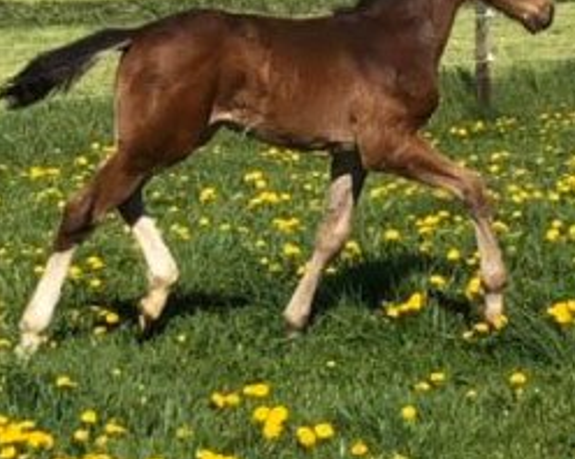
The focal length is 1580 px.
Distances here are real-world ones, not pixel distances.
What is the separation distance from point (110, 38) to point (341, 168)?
1683 millimetres

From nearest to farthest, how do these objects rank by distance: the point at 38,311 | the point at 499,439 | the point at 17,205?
1. the point at 499,439
2. the point at 38,311
3. the point at 17,205

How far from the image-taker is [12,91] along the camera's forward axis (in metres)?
8.92

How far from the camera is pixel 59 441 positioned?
276 inches

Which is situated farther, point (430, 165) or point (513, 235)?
point (513, 235)

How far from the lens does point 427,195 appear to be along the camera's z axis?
13.3m

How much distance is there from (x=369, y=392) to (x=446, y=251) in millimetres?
3207

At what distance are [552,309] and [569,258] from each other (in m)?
1.77

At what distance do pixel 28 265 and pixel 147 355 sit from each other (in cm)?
242

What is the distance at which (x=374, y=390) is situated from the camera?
7.84 m

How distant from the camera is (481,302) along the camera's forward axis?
9.34 m

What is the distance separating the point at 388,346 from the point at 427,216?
351 centimetres

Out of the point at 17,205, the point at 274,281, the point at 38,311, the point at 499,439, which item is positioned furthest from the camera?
the point at 17,205

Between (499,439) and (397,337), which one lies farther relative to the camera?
(397,337)

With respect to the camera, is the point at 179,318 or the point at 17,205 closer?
the point at 179,318

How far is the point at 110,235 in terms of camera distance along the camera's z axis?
12.1 meters

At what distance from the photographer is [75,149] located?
1627cm

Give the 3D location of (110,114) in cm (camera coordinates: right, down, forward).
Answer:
(-202, -130, 1792)

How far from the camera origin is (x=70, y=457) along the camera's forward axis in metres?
6.77

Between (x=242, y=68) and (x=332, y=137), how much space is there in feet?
2.27

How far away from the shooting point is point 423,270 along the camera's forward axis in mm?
10376

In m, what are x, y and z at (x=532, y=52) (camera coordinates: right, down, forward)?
(4.07, -2.95, 26.33)

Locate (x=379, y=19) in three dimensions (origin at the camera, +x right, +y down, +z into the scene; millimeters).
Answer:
(554, -1267, 9520)
